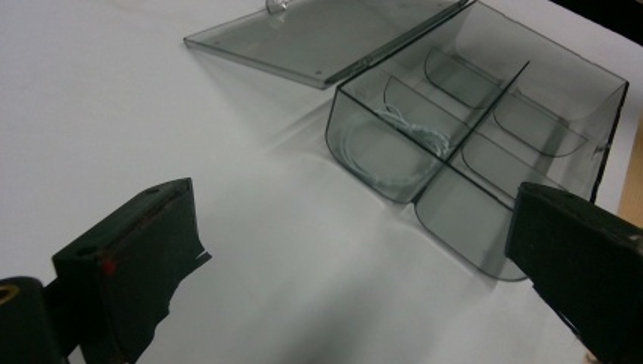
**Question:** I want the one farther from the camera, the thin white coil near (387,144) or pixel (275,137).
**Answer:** Pixel (275,137)

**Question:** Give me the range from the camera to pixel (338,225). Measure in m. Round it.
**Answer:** 0.16m

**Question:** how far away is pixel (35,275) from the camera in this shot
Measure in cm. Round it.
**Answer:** 13cm

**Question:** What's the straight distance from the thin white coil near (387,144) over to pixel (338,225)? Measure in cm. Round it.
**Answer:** 5cm

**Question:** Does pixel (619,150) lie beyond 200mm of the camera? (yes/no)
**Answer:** Yes

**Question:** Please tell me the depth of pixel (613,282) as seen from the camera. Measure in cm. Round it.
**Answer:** 6cm

